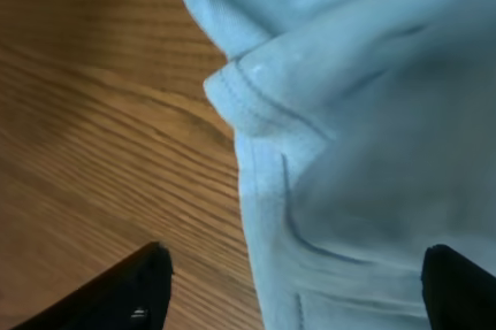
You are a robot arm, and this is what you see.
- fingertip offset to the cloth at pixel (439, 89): Right by 1.9 inches, then up by 1.2 inches, then forward by 2.0 inches
